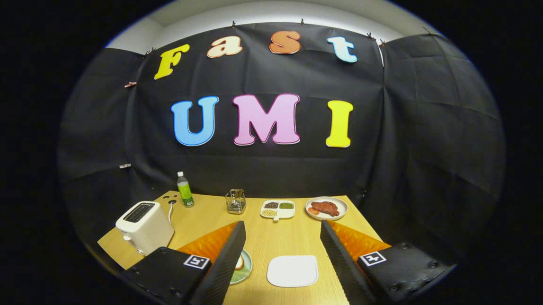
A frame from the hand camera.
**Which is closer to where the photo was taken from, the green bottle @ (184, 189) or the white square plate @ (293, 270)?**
The white square plate

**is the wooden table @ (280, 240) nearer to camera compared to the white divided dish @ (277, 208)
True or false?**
True

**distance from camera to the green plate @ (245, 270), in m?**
0.313 meters

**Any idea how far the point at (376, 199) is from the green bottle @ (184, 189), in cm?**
121.8 centimeters

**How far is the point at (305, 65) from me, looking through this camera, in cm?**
77.4 centimeters

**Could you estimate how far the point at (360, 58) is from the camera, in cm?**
74.4 centimeters

